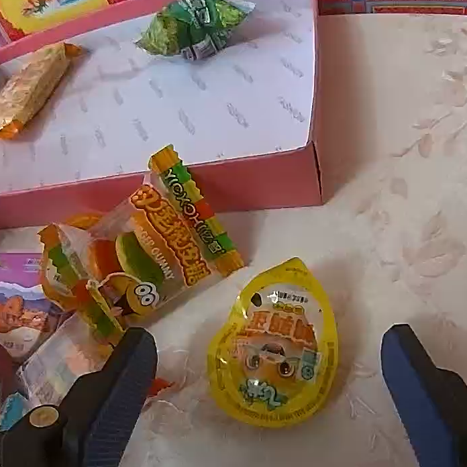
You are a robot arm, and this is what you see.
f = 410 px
**Which is closer to the camera if you compare the purple packet located at (15, 299) and the yellow teardrop jelly pack located at (274, 346)?**
the yellow teardrop jelly pack

**How far are the purple packet located at (15, 299) and the yellow teardrop jelly pack located at (274, 346) from each other in cm?**
~10.9 cm

**Can I get the width of the yellow teardrop jelly pack located at (274, 346) in cm?**
~3.6 cm

**what is distance of the burger gummy bag located at (136, 259) to the camera
(Unit: cm)**
~13.4 cm

